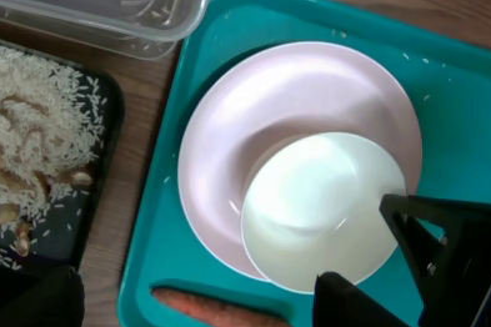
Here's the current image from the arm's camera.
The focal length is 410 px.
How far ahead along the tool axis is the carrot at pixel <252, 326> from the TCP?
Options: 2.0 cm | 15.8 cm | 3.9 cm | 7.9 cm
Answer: 15.8 cm
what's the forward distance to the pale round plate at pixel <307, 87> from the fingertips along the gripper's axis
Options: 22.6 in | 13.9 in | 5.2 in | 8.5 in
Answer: 8.5 in
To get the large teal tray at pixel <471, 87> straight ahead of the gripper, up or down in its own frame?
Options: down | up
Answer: down
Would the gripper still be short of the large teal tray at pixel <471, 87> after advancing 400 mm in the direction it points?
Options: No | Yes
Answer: No
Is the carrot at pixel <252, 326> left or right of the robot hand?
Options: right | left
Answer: right
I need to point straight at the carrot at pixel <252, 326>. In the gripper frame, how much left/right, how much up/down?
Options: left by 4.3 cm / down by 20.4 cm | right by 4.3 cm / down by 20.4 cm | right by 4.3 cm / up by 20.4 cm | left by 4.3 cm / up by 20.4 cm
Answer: right by 4.3 cm / down by 20.4 cm
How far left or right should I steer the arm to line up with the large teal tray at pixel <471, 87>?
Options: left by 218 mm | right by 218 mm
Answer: right by 218 mm
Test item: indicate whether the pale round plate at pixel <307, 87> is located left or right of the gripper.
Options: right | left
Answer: right
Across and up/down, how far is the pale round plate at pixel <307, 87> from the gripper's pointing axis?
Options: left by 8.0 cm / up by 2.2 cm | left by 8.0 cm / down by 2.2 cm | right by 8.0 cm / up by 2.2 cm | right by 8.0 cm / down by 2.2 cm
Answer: right by 8.0 cm / down by 2.2 cm
